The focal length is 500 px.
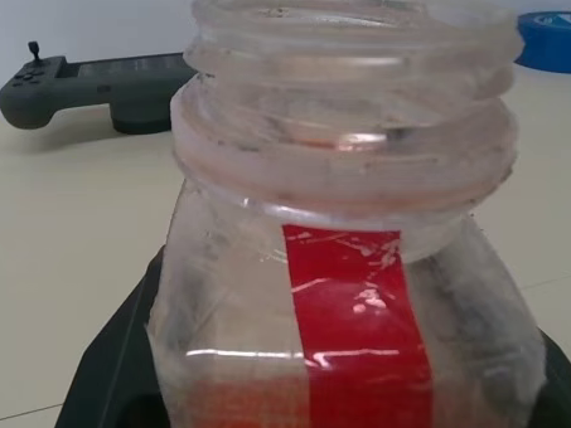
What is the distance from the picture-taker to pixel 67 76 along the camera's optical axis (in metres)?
0.392

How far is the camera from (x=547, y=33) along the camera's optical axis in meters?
0.540

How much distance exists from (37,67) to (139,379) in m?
0.411

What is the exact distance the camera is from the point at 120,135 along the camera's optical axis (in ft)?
1.379

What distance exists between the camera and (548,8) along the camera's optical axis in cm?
63.1

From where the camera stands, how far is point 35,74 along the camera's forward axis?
383mm

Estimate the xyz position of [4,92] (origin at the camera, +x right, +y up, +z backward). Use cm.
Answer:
(-21.2, 9.2, -36.1)

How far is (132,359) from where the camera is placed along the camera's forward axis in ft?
0.210

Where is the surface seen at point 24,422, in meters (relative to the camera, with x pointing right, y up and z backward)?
(-0.100, -0.080, -0.185)

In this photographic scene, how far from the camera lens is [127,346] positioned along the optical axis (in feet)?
0.215

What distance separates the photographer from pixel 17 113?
36.3 cm

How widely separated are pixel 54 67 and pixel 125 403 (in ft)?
1.322

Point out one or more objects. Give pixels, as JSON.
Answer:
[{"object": "red strip", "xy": [361, 314]}]

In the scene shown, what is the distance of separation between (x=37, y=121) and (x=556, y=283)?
36.2 centimetres
